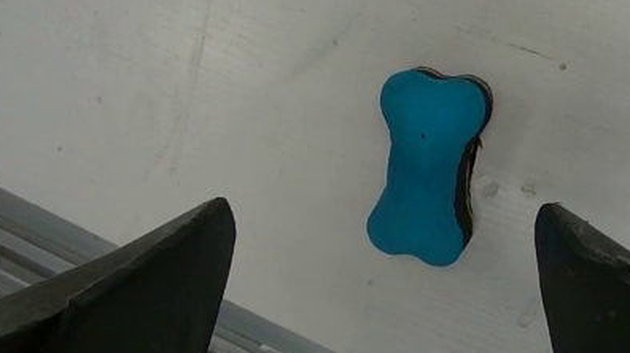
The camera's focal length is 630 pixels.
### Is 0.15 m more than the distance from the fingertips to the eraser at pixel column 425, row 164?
yep

